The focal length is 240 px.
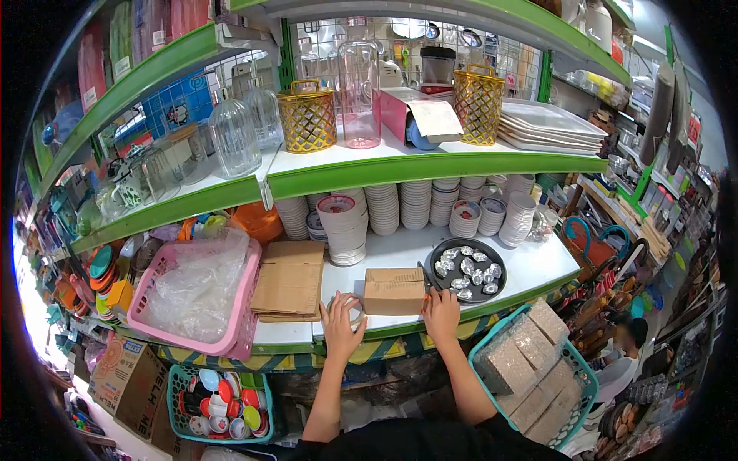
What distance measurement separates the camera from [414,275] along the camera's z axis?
51.5cm

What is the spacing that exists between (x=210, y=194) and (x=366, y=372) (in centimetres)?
76.4

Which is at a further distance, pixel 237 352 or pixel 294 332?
pixel 294 332

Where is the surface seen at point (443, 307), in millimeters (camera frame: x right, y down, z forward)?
(152, 174, 484)

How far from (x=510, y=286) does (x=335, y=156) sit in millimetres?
554

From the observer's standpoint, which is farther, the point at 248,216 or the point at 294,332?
the point at 248,216

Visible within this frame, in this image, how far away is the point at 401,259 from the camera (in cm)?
66.2

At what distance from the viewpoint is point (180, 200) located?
333 mm

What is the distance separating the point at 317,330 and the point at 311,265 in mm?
158

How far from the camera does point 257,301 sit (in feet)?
1.56

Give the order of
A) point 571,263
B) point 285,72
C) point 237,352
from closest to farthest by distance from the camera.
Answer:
1. point 237,352
2. point 285,72
3. point 571,263

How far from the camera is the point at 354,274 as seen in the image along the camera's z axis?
62.4 cm

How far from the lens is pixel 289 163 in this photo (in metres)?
0.35

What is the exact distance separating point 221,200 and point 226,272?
0.22 m

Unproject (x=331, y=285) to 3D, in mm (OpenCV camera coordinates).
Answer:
(-113, 150, 601)

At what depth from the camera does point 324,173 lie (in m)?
0.35

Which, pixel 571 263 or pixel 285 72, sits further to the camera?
pixel 571 263

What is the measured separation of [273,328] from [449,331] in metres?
0.40

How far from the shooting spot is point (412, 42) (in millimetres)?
1754

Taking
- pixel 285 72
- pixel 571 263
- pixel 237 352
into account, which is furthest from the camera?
pixel 571 263

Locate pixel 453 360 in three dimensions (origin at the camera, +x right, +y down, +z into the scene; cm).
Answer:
(16.2, 26.9, 40.8)

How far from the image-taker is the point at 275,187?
0.35m

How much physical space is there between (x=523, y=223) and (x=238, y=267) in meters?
0.78
